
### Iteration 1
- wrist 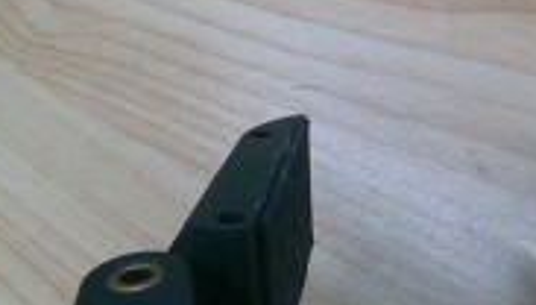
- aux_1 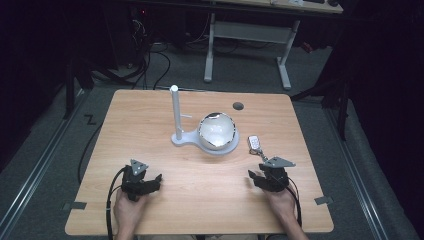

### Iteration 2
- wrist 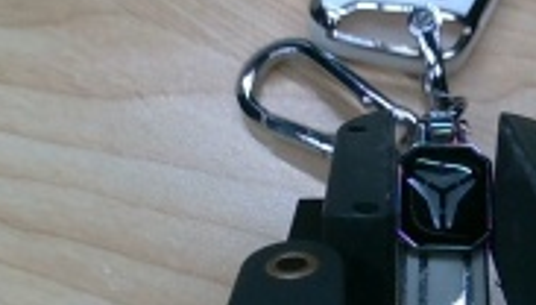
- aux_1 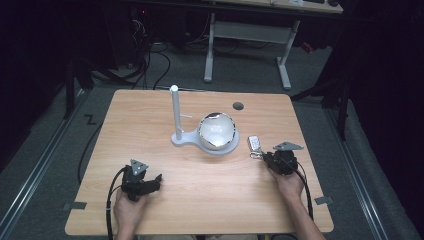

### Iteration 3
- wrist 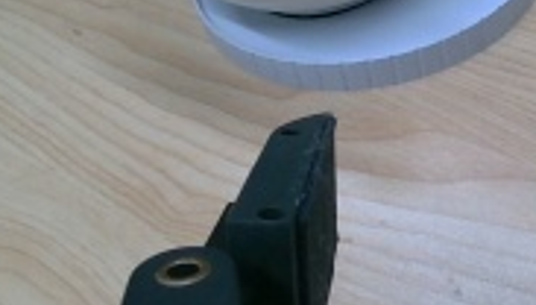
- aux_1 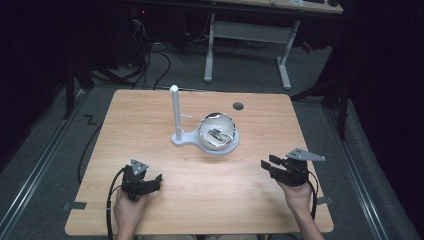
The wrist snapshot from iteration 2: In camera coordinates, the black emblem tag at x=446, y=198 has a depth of 0.09 m.
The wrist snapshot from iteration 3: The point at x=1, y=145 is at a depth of 0.30 m.
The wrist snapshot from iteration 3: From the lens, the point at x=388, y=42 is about 0.25 m away.
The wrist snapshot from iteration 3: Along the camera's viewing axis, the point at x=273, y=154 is 0.09 m out.
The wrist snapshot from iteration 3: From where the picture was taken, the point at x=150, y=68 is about 0.30 m away.
